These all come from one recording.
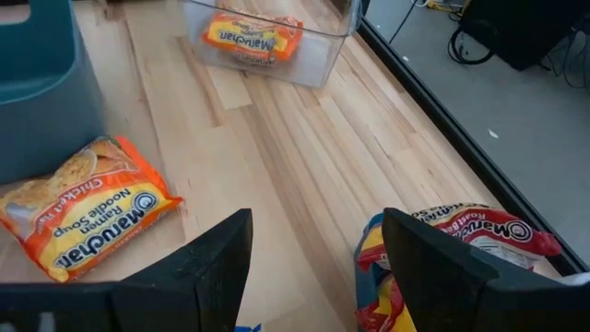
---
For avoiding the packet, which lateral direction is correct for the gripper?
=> Right.
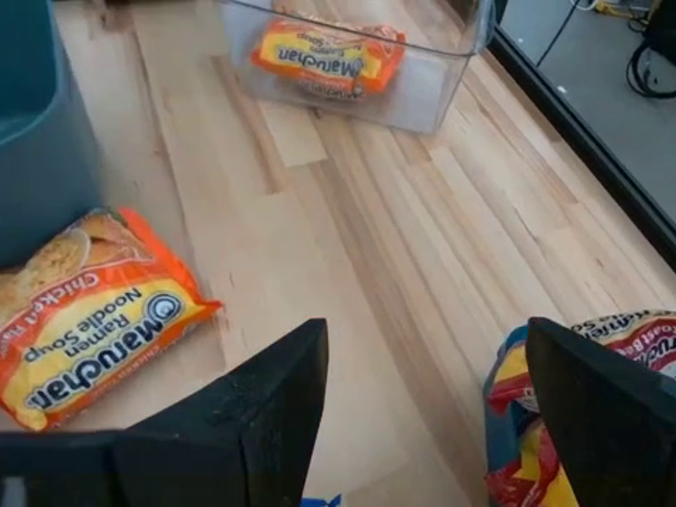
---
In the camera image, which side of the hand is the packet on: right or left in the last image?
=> Left.
